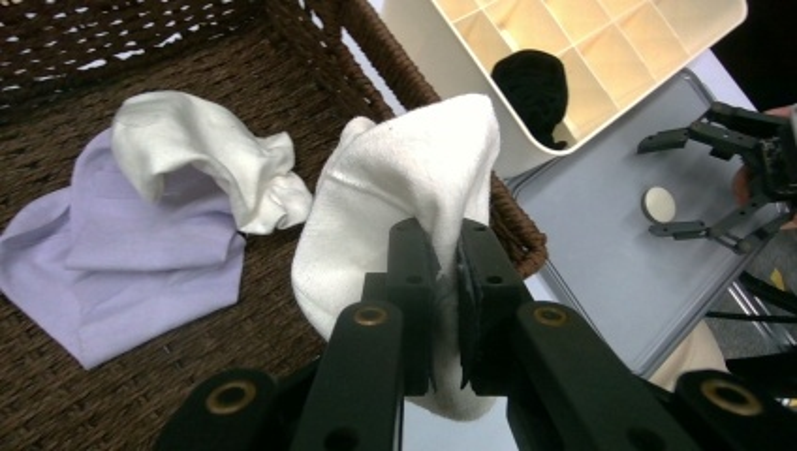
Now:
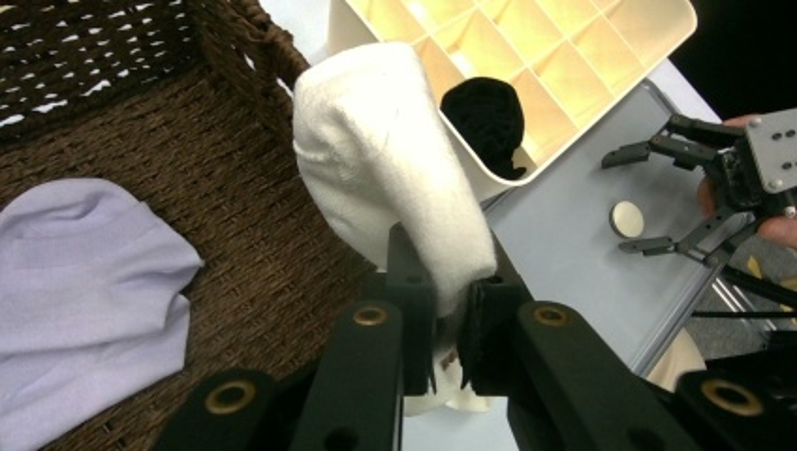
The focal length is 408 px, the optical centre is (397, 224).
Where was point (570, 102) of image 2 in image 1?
[612, 83]
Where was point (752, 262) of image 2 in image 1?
[776, 274]
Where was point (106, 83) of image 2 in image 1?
[178, 36]
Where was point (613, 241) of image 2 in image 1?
[644, 224]
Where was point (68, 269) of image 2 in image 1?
[141, 202]
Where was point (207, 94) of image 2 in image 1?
[268, 53]
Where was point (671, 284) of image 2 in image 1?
[700, 270]
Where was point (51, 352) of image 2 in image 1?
[125, 274]
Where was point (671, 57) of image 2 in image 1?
[714, 47]
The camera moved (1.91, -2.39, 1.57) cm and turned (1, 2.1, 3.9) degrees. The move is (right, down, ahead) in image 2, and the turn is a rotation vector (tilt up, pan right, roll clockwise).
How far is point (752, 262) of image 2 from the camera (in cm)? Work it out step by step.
In image 1: (776, 274)
Lens distortion: small
With the camera's turn undone = (776, 274) rotated by (-1, -2.1, -3.9) degrees = (752, 255)
Shift in y = 255 − 262 = -7 px, too small to triangulate
Estimated depth ≈ 135.9 cm
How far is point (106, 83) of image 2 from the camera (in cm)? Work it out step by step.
In image 1: (178, 36)
Lens distortion: small
With the camera's turn undone = (178, 36) rotated by (-1, -2.1, -3.9) degrees = (148, 57)
Shift in x = 148 − 106 = 42 px
Pixels from centre = 148 − 397 = -249 px
Depth = (focal length × move right − pixels from centre × move ahead) ÷ shift = (408 × 1.91 − (-249) × 1.57) ÷ 42 = (779.28 − (-390.93)) ÷ 42 = 1170.21 ÷ 42 = 27.9 cm
